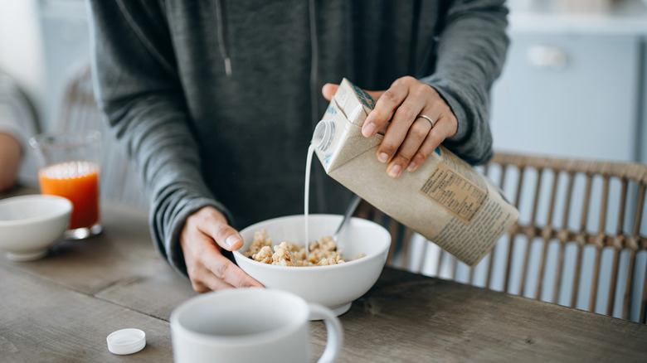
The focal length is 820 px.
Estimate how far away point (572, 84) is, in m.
1.511
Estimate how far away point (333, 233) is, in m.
0.837
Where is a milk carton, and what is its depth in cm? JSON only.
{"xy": [418, 191], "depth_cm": 74.0}
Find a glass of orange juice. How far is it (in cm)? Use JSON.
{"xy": [72, 176], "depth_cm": 102.4}
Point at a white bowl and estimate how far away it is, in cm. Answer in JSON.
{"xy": [322, 278], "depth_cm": 70.5}
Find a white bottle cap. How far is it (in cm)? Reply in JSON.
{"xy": [126, 341], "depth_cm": 71.6}
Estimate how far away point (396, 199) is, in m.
0.742
